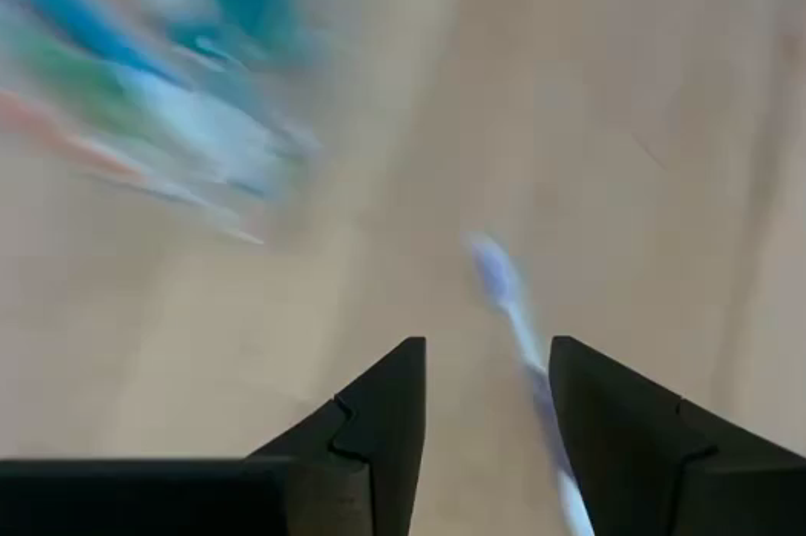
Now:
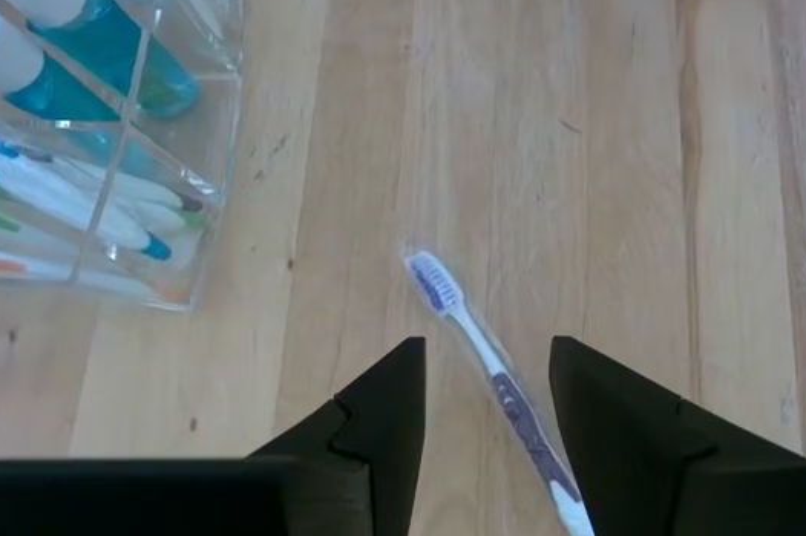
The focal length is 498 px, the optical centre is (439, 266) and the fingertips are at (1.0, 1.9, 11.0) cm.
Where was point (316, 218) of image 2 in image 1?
[402, 190]
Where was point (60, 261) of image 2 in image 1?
[174, 178]
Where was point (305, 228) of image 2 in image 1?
[390, 198]
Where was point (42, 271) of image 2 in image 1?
[158, 184]
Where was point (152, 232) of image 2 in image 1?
[253, 171]
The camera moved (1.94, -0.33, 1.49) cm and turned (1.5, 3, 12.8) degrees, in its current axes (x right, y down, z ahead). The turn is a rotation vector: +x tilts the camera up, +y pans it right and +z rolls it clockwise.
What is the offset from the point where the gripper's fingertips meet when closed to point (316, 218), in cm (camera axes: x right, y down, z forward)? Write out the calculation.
Match in image 1: (402, 190)
Lens distortion: small
Without the rotation = (402, 190) rotated by (-1.5, -3, -12.8) degrees = (361, 216)
Shift in x = 361 - 316 = 45 px
Pixels from centre = 361 - 439 = -78 px
Depth = (focal length * move right - pixels from centre * move ahead) / shift = (498 * 1.94 - (-78) * 1.49) / 45 = (966.12 - (-116.22)) / 45 = 1082.34 / 45 = 24.1 cm
Right of the camera = (x - centre x) * depth / focal length = (316 - 439) * 24.1 / 498 = -6.0 cm
Down from the camera = (y - centre y) * depth / focal length = (218 - 266) * 24.1 / 498 = -2.3 cm
From the fingertips = (right, down, depth) - fingertips = (-6.0, -2.3, 24.1) - (1.0, 1.9, 11.0) = (-7.0, -4.2, 13.1) cm
If I closed now, would that point be between the fingertips? no
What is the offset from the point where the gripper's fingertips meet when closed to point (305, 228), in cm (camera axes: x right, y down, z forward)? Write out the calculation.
Match in image 1: (390, 198)
Lens distortion: small
Without the rotation = (390, 198) rotated by (-1.5, -3, -12.8) degrees = (351, 226)
Shift in x = 351 - 305 = 46 px
Pixels from centre = 351 - 439 = -88 px
Depth = (focal length * move right - pixels from centre * move ahead) / shift = (498 * 1.94 - (-88) * 1.49) / 46 = (966.12 - (-131.12)) / 46 = 1097.24 / 46 = 23.9 cm
Right of the camera = (x - centre x) * depth / focal length = (305 - 439) * 23.9 / 498 = -6.4 cm
Down from the camera = (y - centre y) * depth / focal length = (228 - 266) * 23.9 / 498 = -1.8 cm
From the fingertips = (right, down, depth) - fingertips = (-6.4, -1.8, 23.9) - (1.0, 1.9, 11.0) = (-7.4, -3.7, 12.9) cm
If I closed now, would that point be between the fingertips? no
